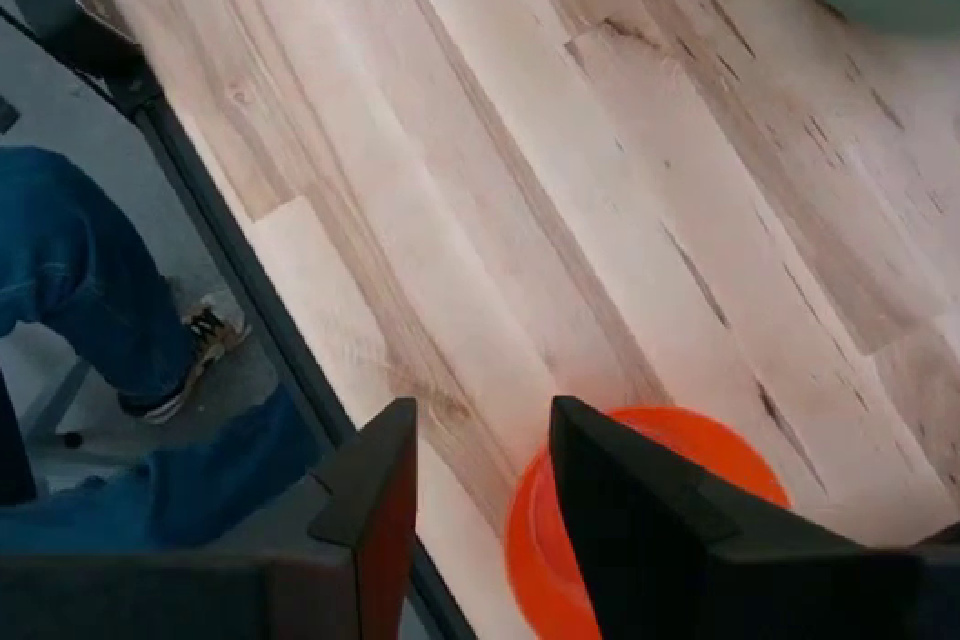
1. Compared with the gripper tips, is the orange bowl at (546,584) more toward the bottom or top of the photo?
Bottom
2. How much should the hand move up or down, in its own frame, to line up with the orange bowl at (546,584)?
Down 0.161 m
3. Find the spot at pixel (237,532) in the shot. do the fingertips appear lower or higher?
Higher
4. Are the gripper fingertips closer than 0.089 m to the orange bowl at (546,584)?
No
